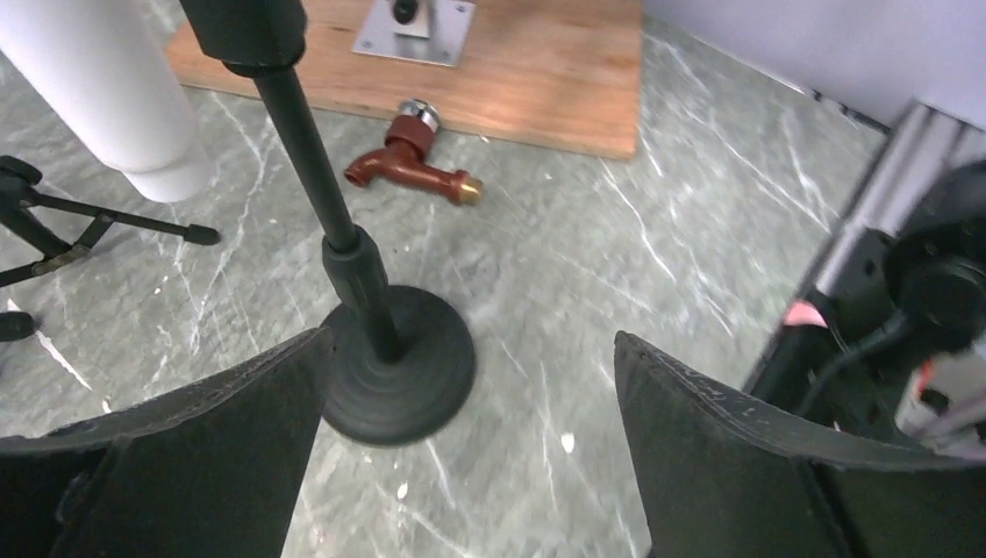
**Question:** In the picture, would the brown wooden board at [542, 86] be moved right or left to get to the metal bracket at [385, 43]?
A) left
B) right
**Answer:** A

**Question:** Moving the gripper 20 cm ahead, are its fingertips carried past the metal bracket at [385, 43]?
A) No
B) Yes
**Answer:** A

